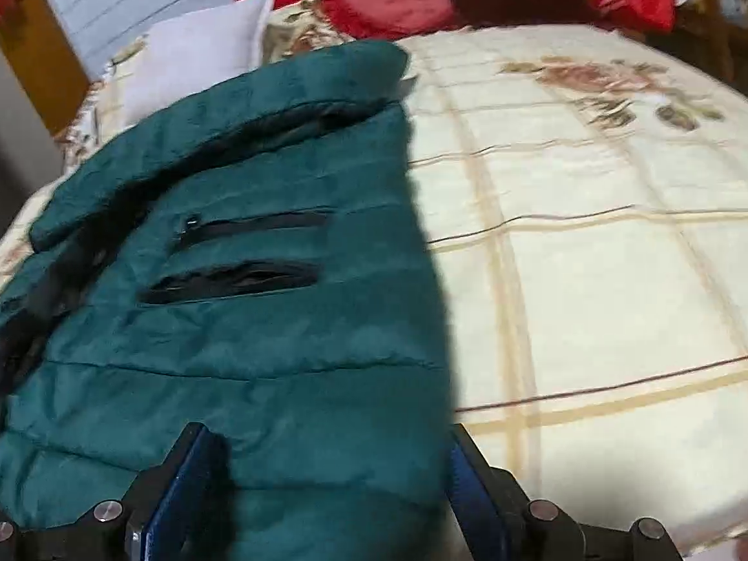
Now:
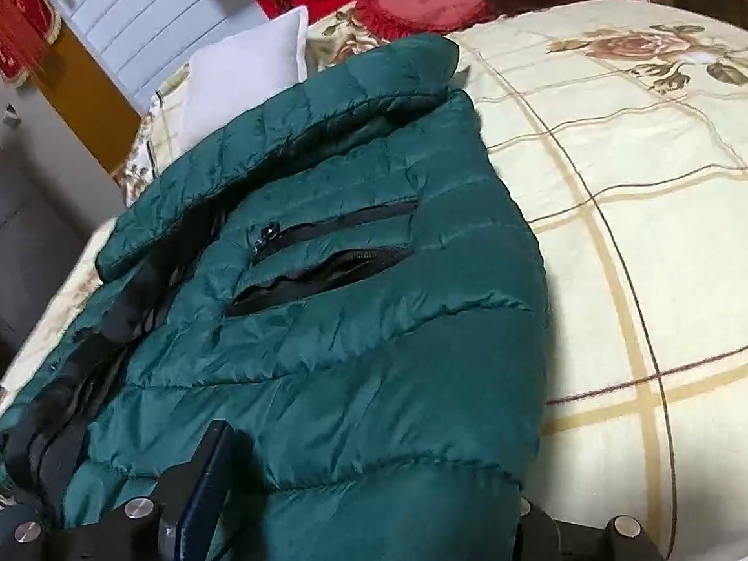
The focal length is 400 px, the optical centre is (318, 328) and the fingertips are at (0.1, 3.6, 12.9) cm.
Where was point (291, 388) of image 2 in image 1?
[203, 390]
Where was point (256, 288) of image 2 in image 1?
[172, 279]
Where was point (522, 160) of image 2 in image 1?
[442, 178]
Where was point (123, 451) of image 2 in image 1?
[38, 422]
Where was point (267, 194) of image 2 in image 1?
[195, 183]
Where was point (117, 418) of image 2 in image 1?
[35, 390]
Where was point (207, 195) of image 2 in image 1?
[140, 178]
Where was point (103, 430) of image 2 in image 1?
[21, 401]
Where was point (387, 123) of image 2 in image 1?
[321, 126]
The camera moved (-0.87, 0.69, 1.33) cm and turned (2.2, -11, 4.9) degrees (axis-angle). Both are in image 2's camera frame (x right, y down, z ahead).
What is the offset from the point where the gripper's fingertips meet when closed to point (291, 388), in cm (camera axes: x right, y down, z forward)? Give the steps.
Match in image 1: (203, 390)
Lens distortion: too large to triangulate
Depth by eye: about 12.5 cm
Right of the camera = (x - centre x) * depth / focal length = (291 - 318) * 12.5 / 400 = -0.8 cm
Down from the camera = (y - centre y) * depth / focal length = (388 - 328) * 12.5 / 400 = 1.9 cm
From the fingertips = (right, down, depth) - fingertips = (-0.8, 1.9, 12.5) - (0.1, 3.6, 12.9) = (-0.9, -1.7, -0.4) cm
Between the fingers? no
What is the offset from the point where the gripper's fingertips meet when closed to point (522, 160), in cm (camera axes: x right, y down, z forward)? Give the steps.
Match in image 1: (442, 178)
Lens distortion: too large to triangulate
Depth by eye: about 19.6 cm
Right of the camera: about 11.9 cm
Down from the camera: about -9.8 cm
From the fingertips = (right, down, depth) - fingertips = (11.9, -9.8, 19.6) - (0.1, 3.6, 12.9) = (11.8, -13.4, 6.7) cm
Between the fingers? no
